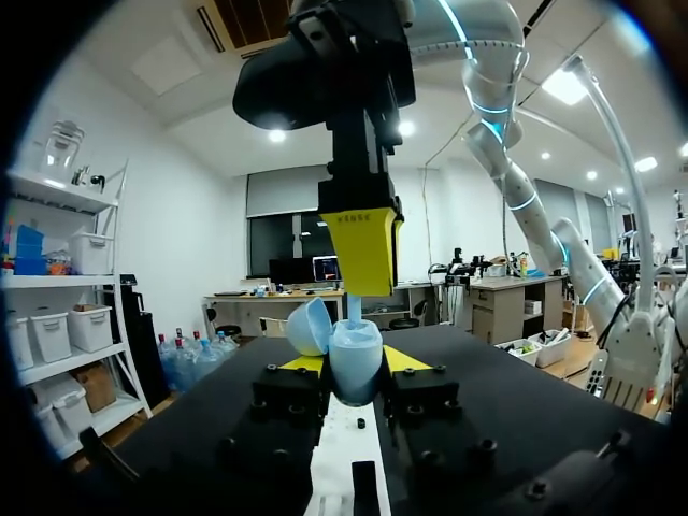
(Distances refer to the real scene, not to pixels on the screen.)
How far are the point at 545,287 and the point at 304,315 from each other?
2.302 m

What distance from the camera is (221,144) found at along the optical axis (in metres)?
2.034

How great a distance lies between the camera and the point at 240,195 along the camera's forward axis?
300.7 centimetres

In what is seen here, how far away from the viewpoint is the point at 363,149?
7.8cm

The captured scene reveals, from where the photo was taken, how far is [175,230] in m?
1.811

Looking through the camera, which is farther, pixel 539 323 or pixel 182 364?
pixel 539 323

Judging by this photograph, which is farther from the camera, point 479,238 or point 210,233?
point 479,238

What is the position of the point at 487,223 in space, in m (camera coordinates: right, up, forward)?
(1.926, 0.572, 2.845)

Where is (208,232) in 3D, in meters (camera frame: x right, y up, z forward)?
(-1.850, 0.376, 2.414)

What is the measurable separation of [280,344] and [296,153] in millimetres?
2628

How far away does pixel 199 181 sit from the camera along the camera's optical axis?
86.31 inches

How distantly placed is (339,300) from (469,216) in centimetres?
213.6

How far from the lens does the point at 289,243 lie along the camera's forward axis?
10.149 feet

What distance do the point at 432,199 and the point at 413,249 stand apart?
0.814 metres

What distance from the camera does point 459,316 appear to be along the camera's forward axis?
217.7 centimetres

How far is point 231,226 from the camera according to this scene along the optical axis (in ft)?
9.743

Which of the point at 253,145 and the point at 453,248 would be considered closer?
the point at 253,145

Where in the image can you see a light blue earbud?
(354, 310)
